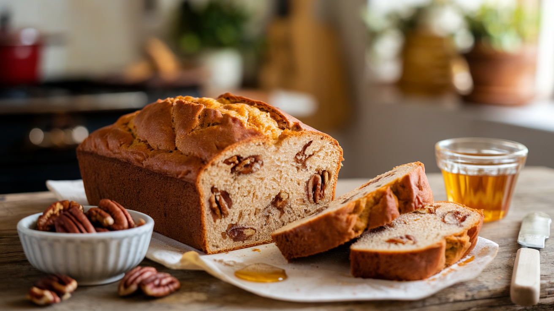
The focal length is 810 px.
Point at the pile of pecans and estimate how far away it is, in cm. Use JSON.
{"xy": [86, 220], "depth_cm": 54.0}
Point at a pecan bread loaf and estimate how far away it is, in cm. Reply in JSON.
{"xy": [212, 168], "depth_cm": 60.6}
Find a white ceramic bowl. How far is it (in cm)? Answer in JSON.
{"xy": [86, 250], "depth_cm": 52.8}
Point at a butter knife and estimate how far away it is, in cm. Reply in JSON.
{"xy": [529, 259], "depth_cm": 58.1}
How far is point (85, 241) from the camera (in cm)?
52.6
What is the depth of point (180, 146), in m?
0.635
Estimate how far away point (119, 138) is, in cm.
70.4
